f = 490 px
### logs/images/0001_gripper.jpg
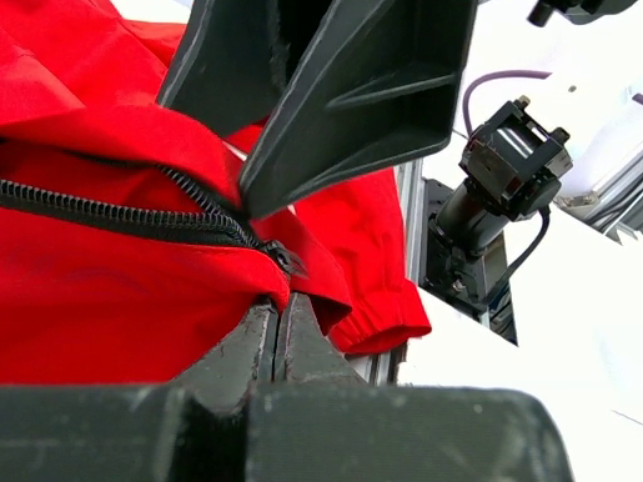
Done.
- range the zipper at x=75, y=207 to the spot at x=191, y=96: 2.0 inches.
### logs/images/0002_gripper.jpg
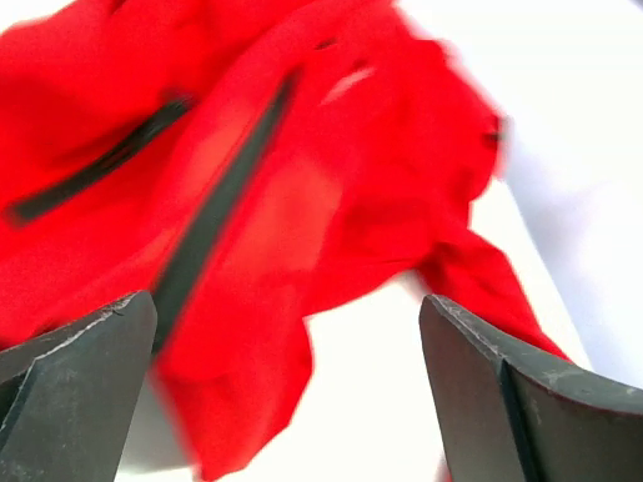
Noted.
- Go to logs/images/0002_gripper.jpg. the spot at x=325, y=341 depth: 16.3 inches.
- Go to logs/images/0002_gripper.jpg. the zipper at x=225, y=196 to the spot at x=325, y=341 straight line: 7.1 inches.
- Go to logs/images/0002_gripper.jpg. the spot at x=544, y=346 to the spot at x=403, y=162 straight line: 9.4 inches.
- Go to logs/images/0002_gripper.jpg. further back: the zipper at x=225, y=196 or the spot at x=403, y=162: The spot at x=403, y=162.
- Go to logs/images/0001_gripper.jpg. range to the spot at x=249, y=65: 6.8 inches.
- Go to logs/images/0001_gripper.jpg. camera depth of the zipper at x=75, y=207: 5.3 inches.
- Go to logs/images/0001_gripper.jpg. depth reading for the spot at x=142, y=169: 5.7 inches.
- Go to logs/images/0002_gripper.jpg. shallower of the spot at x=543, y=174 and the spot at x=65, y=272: The spot at x=65, y=272.
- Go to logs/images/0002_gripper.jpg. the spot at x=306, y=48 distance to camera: 15.9 inches.
